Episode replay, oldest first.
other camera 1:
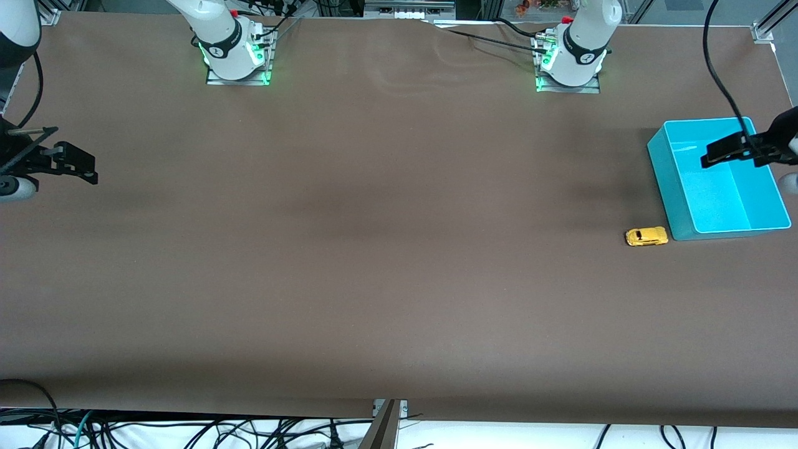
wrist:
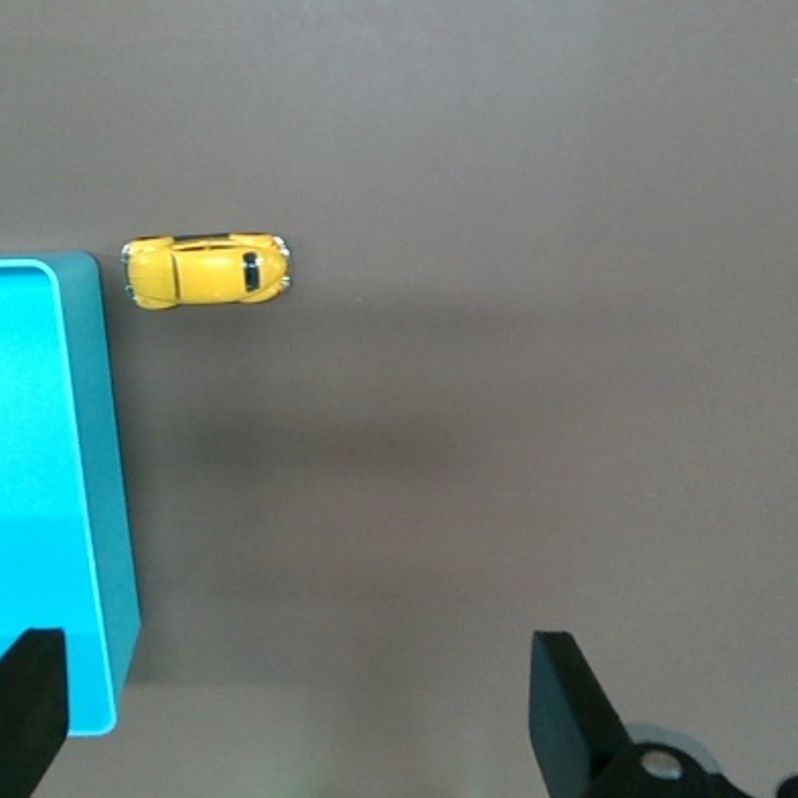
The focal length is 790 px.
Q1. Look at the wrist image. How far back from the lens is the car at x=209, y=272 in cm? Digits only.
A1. 50.9

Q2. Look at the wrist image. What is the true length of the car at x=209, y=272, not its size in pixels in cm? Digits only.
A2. 10.8

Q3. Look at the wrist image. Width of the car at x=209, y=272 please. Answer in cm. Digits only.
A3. 4.5

